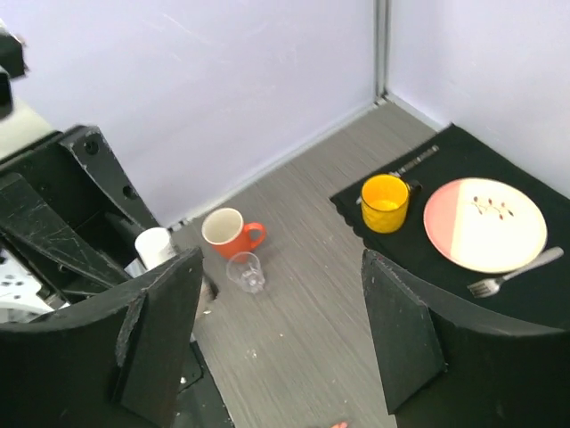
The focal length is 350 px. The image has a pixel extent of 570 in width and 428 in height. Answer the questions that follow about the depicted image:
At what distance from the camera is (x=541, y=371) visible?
0.048 metres

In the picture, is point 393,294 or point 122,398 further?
point 393,294

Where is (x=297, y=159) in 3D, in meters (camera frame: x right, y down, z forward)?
(0.029, -0.134, 0.865)

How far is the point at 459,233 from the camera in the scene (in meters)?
0.659

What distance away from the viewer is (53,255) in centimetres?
17.7

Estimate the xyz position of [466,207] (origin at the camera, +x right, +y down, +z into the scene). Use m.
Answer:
(0.356, -0.012, 0.687)

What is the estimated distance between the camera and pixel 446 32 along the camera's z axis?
0.698 m

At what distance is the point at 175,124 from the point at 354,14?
46.2cm

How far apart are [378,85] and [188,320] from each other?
0.946m

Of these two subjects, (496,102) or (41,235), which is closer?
(41,235)

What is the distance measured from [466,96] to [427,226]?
304mm

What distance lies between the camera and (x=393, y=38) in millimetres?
835

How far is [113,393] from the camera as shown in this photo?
75 mm

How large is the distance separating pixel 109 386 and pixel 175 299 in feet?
0.138

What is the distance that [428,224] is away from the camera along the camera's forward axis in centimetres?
67.8

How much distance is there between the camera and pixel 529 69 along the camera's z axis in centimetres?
59.4

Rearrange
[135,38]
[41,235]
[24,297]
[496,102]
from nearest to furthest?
[41,235] < [24,297] < [135,38] < [496,102]
